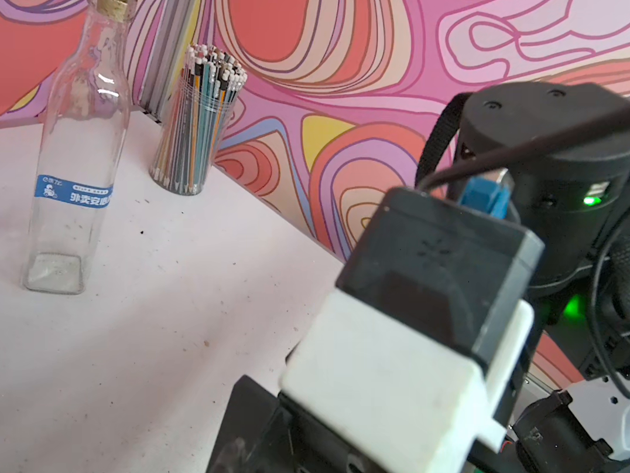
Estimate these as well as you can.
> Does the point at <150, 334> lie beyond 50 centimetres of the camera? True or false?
False
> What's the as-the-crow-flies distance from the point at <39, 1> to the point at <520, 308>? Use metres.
0.650 metres
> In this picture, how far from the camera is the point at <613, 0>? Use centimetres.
52.8 centimetres
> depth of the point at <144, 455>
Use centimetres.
30.1 centimetres
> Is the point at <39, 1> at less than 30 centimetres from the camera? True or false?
False
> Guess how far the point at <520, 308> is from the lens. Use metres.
0.087 metres
